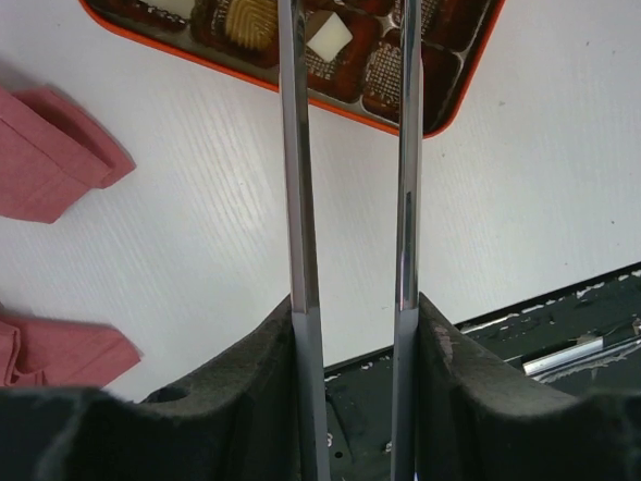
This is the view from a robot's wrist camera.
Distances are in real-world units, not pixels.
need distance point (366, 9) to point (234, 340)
24.1 cm
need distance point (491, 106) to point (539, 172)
6.1 cm
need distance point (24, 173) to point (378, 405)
29.0 cm
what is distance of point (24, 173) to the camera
29.0 cm
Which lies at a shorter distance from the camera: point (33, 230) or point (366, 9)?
Point (366, 9)
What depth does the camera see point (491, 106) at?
31.2 cm
